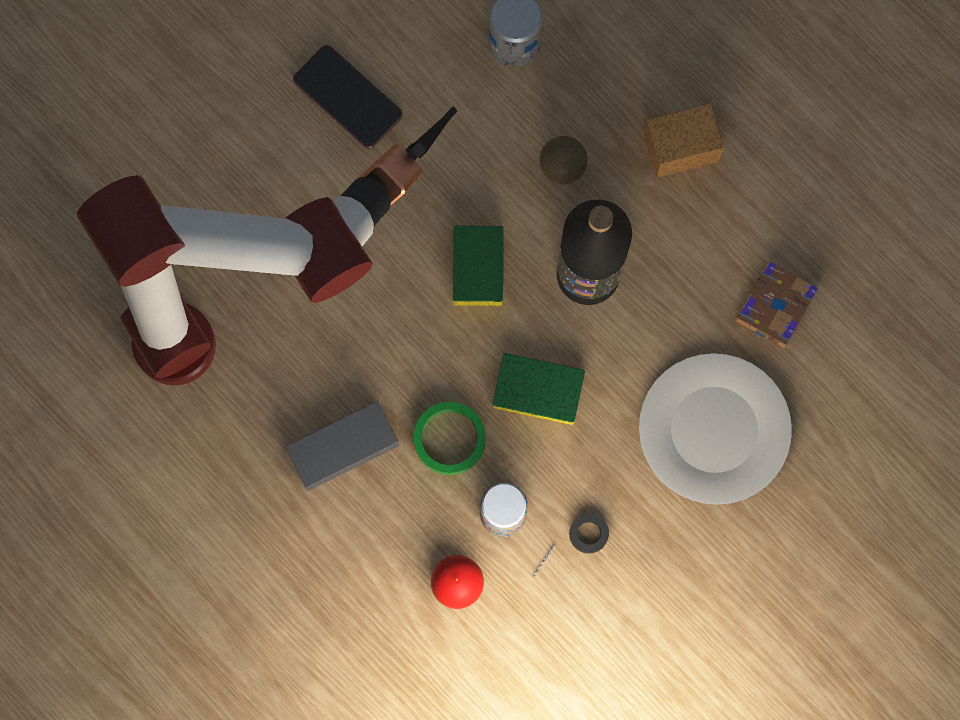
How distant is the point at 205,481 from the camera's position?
2.87 meters

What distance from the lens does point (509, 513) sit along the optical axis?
9.003ft

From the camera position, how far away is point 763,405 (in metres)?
2.88

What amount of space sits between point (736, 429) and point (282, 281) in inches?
25.76

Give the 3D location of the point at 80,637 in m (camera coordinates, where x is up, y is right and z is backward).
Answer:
(-0.371, -0.534, -2.828)

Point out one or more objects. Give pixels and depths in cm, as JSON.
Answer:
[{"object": "can", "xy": [515, 31], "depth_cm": 286.9}]

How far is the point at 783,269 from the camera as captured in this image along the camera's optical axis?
289.5 cm

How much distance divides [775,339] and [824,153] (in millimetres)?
282

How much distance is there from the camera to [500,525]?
274.2 cm

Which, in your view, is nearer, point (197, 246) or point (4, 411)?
point (197, 246)

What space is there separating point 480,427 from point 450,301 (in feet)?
0.61

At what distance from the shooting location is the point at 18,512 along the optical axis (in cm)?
285.8

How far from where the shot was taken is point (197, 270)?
292.0 centimetres

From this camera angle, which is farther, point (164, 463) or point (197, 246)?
point (164, 463)

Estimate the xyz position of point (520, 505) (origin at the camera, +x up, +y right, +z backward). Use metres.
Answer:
(-0.189, 0.053, -2.746)

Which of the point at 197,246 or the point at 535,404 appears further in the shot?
the point at 535,404

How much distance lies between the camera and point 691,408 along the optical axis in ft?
9.45

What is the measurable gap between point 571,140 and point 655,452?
17.37 inches
